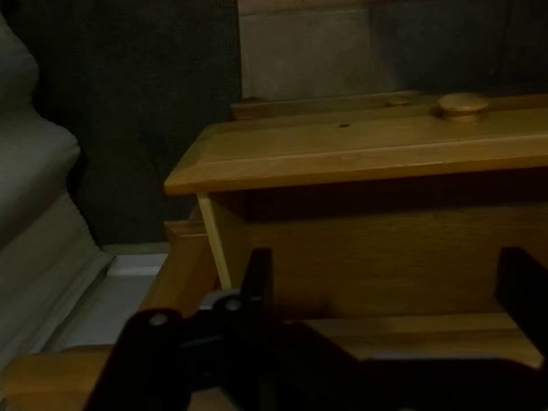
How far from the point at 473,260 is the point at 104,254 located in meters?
1.079

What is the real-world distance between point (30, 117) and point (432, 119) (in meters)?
0.944

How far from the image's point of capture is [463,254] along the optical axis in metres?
0.524

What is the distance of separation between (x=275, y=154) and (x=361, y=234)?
0.691 feet

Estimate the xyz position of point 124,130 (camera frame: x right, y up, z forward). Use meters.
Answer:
(-0.365, 0.185, 1.066)

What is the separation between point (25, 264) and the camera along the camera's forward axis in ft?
3.251

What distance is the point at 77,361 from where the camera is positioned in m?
0.346

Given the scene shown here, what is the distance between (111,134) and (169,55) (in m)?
0.262

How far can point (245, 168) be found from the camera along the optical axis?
14.01 inches

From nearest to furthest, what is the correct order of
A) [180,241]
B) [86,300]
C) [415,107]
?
[415,107], [180,241], [86,300]

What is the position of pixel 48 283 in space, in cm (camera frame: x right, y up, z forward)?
(-53.9, -18.7, 105.2)

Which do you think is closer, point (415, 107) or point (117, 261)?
point (415, 107)

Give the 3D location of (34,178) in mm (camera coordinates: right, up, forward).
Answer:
(-520, 59, 961)

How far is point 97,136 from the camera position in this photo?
42.72 inches

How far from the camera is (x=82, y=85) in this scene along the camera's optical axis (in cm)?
102.1

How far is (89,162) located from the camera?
1127mm

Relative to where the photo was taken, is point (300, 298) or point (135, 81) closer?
point (300, 298)

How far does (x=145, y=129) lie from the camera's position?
105.7 cm

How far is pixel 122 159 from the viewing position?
1.109 meters

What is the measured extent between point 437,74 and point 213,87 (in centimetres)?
49.8

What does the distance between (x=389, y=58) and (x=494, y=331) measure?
0.678 m

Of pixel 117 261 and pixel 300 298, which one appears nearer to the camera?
pixel 300 298

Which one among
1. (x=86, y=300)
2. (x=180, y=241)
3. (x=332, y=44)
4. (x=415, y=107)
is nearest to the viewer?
(x=415, y=107)
